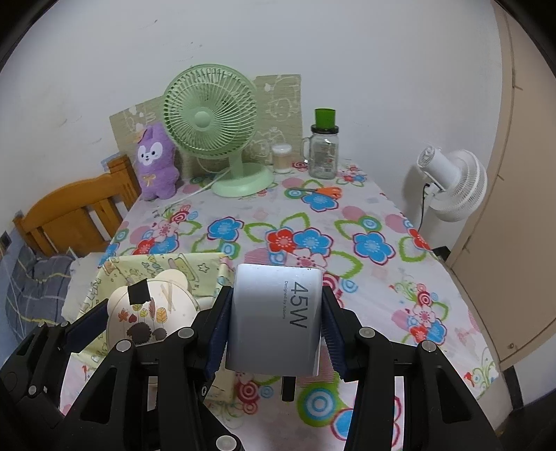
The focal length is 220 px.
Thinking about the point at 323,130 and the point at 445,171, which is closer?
the point at 323,130

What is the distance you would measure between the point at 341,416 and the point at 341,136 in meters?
0.704

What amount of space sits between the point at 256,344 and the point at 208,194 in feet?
1.664

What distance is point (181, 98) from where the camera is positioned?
33.9 centimetres

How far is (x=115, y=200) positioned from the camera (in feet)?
2.044

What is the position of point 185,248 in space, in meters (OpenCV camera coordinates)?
(-0.179, 0.043, 0.387)

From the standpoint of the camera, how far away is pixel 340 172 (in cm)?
59.2

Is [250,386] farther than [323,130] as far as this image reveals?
No

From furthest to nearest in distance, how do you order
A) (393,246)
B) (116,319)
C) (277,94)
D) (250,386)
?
1. (277,94)
2. (393,246)
3. (250,386)
4. (116,319)

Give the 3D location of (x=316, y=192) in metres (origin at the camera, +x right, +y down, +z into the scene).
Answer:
(0.093, -0.081, 0.511)

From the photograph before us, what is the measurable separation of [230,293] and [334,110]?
509mm

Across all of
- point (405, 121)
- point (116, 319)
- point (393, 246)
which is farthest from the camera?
point (405, 121)

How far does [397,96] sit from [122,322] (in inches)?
33.07

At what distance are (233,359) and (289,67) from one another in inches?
25.52

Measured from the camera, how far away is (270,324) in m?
0.094

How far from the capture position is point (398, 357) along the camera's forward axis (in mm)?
61

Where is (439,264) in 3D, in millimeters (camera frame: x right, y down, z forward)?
(296, 67, 309)

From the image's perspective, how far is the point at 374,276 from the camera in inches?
12.20

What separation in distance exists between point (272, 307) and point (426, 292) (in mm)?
304

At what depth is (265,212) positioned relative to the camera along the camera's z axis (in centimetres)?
46.1

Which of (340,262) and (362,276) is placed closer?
(362,276)

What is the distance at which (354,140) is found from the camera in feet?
2.118

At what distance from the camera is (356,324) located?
0.080 metres
